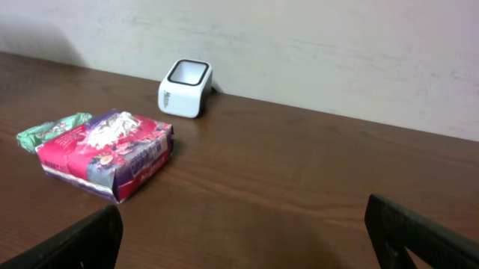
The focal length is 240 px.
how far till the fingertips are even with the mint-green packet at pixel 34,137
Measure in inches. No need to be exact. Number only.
9

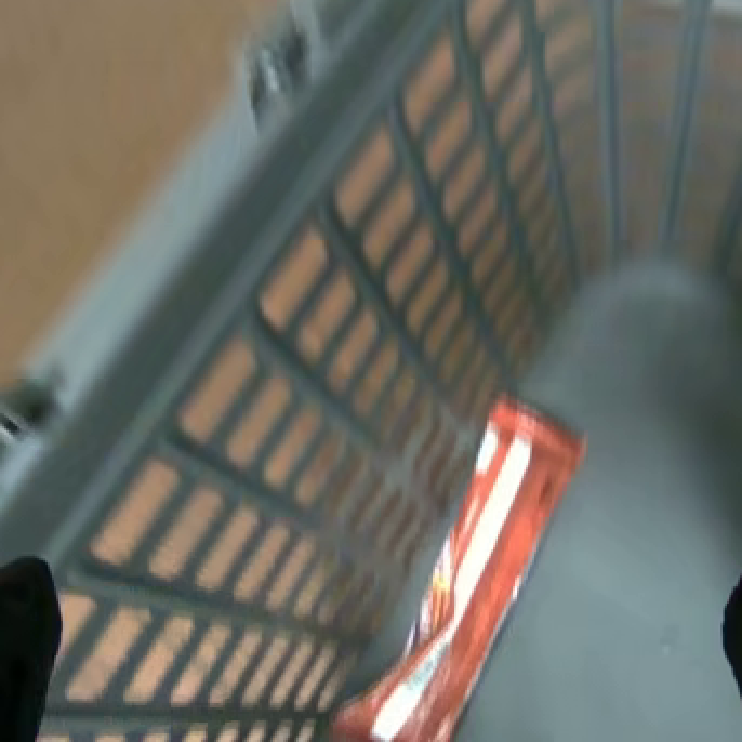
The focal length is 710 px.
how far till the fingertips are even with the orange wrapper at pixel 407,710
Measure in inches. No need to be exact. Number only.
5

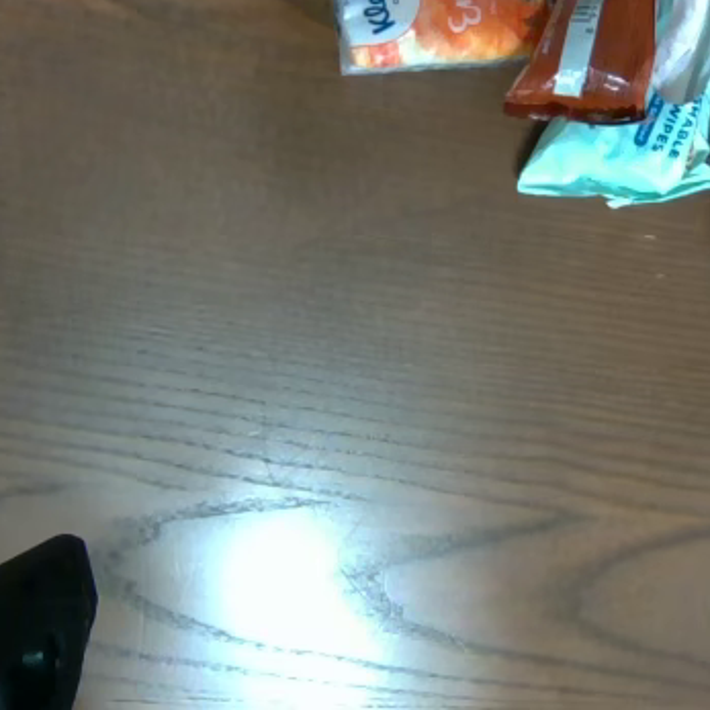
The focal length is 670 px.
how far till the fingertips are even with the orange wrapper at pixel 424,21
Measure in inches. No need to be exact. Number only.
7

